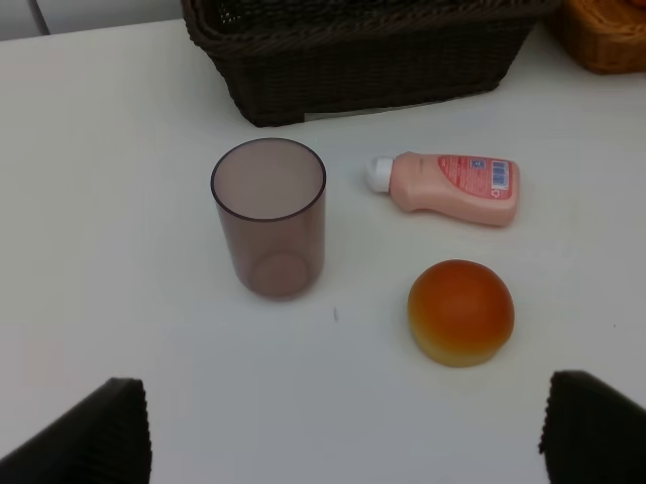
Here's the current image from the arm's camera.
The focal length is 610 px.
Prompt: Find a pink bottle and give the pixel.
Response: [454, 188]

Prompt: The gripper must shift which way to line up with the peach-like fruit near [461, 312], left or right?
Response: right

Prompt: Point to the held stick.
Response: not in view

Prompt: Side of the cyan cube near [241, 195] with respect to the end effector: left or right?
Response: not visible

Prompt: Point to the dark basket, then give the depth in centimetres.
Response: [363, 61], 48.2cm

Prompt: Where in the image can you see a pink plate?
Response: pink plate not found

